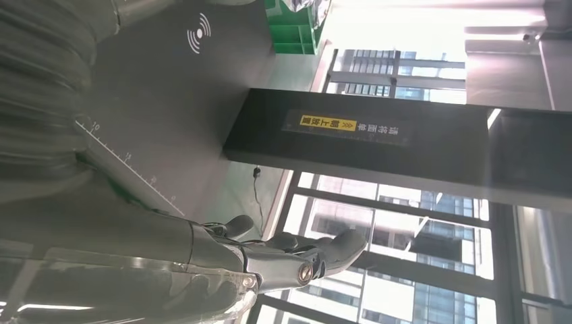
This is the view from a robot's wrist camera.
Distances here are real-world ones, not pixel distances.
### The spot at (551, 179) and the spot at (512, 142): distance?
6.2cm

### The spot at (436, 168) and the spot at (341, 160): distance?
13.0cm

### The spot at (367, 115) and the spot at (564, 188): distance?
26.2cm

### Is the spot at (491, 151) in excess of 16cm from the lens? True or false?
True

